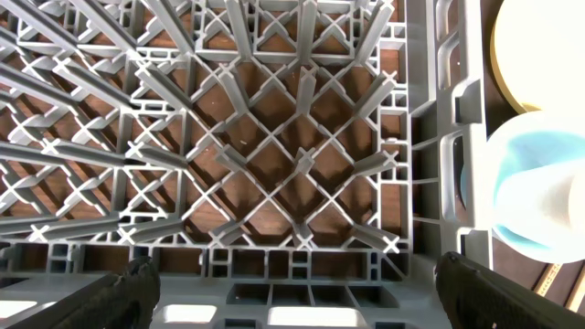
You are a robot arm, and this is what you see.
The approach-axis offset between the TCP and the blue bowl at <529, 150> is 16.2 cm.
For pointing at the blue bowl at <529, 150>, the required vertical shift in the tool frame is down.
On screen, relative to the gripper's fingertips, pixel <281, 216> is higher.
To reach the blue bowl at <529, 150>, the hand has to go right.
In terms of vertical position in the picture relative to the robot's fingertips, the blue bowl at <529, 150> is further up.
